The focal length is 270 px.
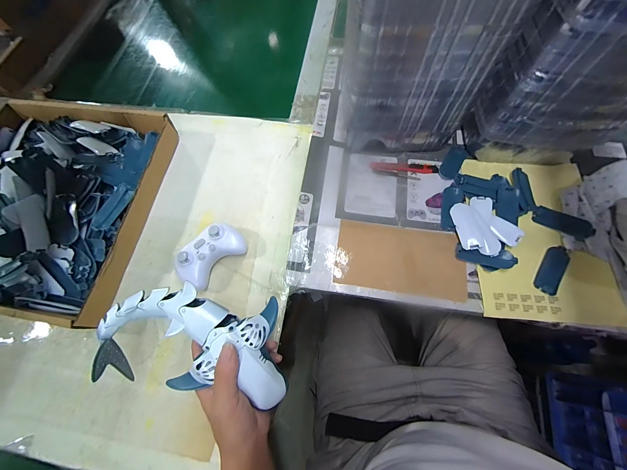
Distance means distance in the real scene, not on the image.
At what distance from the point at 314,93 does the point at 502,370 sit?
2.249 feet

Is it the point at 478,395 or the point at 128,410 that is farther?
the point at 478,395

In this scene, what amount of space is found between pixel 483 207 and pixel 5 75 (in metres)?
1.048

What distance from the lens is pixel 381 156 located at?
521 mm

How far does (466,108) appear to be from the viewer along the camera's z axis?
425 mm

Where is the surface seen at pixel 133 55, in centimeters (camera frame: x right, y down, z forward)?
(-45.0, -45.0, 67.5)

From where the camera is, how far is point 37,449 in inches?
14.28

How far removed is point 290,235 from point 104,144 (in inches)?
15.29

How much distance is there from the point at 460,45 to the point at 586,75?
16.2cm

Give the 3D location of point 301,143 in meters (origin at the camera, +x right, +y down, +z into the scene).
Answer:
(-0.024, -0.180, 0.528)

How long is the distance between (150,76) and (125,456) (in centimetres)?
74.1

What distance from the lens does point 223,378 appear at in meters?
0.285

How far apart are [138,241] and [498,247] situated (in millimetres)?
604

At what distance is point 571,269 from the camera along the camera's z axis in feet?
1.388

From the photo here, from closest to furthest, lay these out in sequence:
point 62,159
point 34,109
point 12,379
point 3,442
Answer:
point 3,442 < point 12,379 < point 62,159 < point 34,109

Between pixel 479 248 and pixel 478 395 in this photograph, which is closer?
pixel 479 248

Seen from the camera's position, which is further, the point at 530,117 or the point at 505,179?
the point at 505,179

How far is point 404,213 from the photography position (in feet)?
1.558

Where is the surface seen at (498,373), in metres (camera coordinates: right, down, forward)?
(0.358, 0.269, 0.522)

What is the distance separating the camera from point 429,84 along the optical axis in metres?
0.382

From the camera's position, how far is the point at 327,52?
636 mm

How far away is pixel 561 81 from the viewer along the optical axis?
1.135ft

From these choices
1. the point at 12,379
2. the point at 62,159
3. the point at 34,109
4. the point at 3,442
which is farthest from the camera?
the point at 34,109
